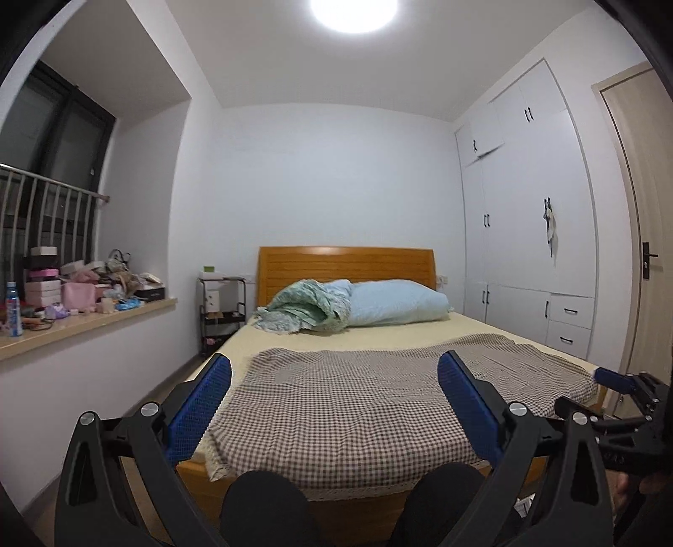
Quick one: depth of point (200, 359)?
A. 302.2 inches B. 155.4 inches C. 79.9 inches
C
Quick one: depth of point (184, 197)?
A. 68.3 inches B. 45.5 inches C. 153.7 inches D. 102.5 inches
A
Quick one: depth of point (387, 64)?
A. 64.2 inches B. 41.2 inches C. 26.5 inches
A
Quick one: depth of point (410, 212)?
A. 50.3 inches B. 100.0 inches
B
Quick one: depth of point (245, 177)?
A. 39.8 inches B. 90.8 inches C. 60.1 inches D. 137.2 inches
B
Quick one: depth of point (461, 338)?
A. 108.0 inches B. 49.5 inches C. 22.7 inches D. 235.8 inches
B
